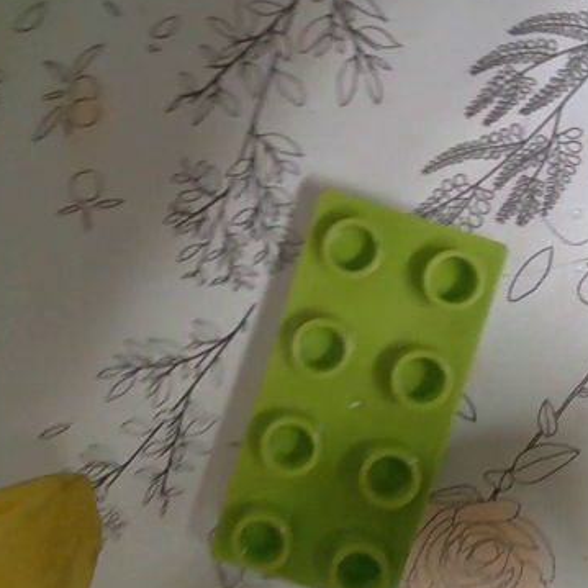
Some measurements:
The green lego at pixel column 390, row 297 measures 3 cm across.
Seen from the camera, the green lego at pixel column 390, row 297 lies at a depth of 10 cm.
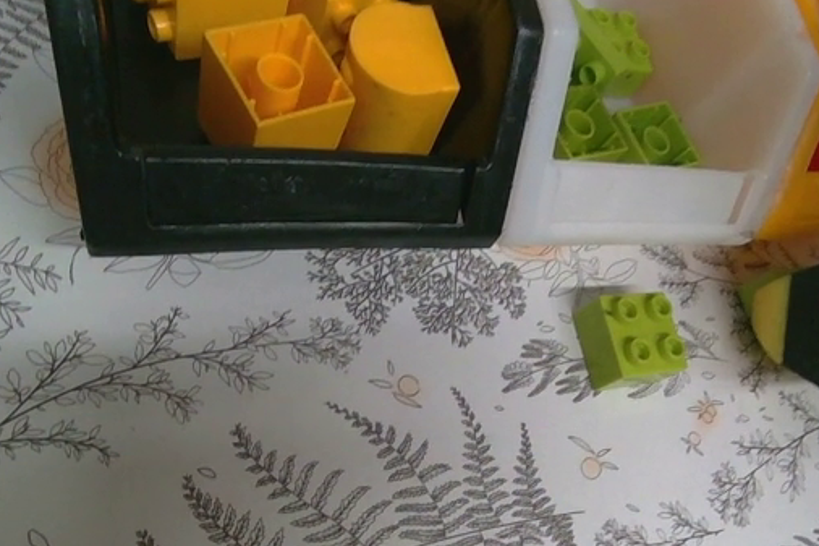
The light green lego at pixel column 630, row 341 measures 4 cm across.
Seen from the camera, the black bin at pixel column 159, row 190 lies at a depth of 16 cm.
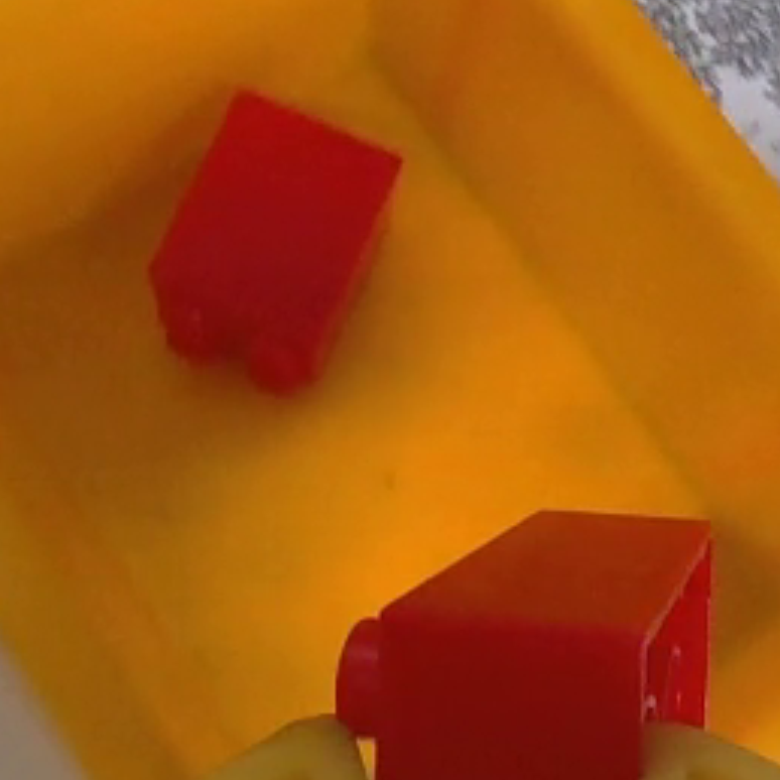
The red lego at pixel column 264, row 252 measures 3 cm across.
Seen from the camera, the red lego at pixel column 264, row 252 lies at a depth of 20 cm.
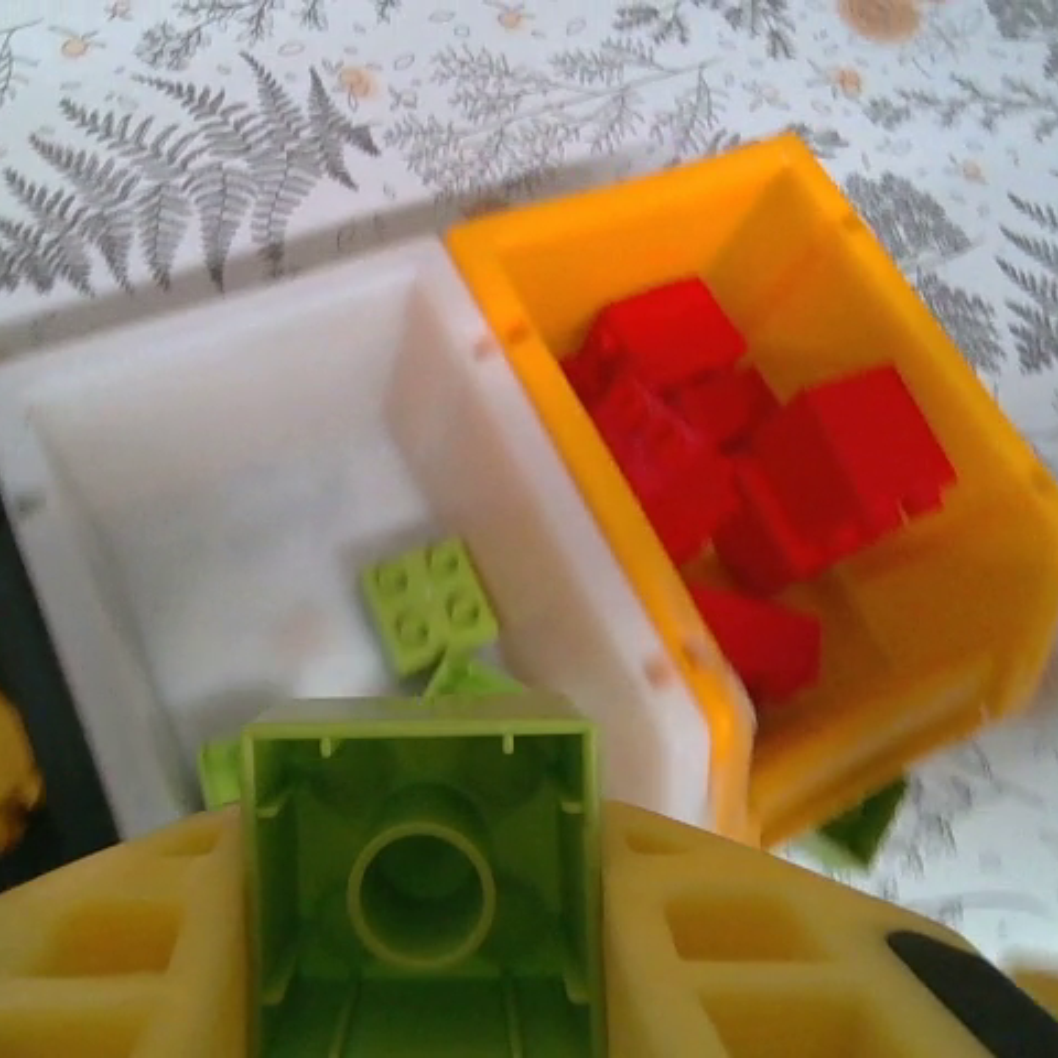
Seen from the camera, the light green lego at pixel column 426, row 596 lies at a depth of 25 cm.
